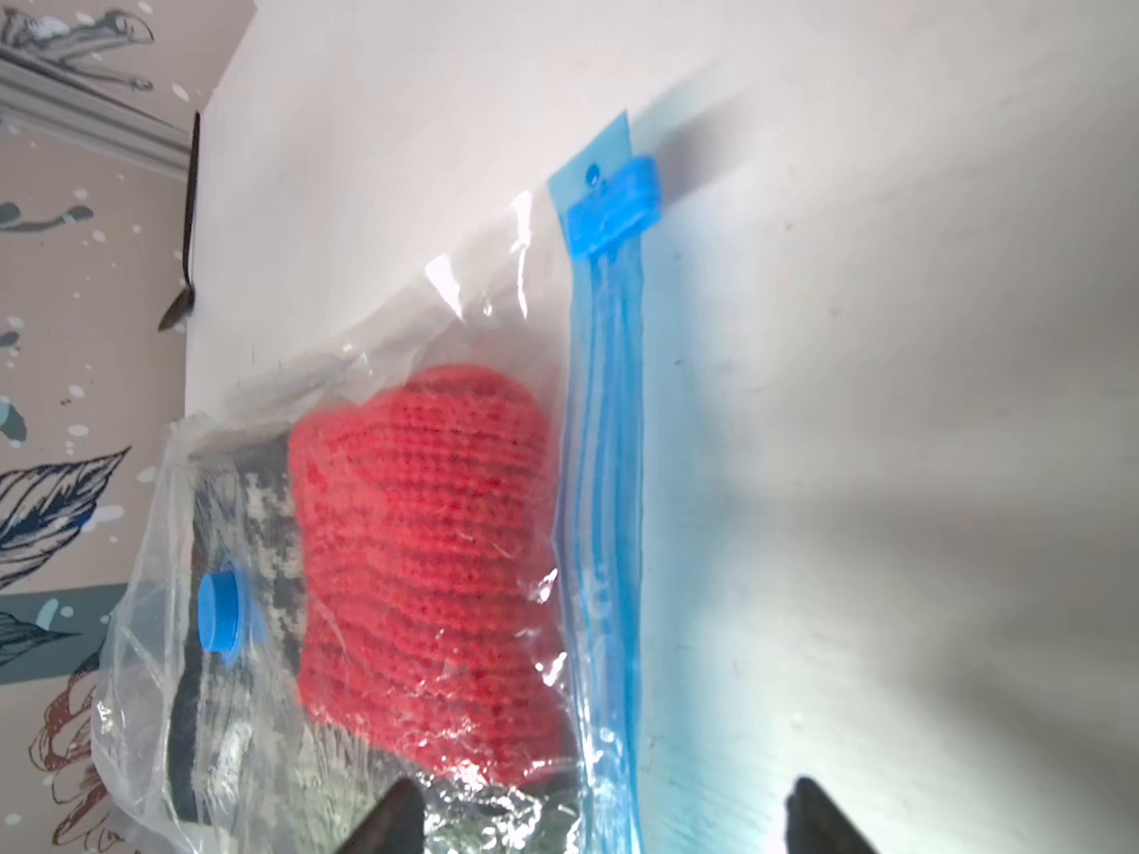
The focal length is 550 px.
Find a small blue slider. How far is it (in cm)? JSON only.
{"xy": [615, 211], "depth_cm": 13.2}
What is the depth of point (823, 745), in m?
0.122
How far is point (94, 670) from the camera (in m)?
0.585
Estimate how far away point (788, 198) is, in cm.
12.5
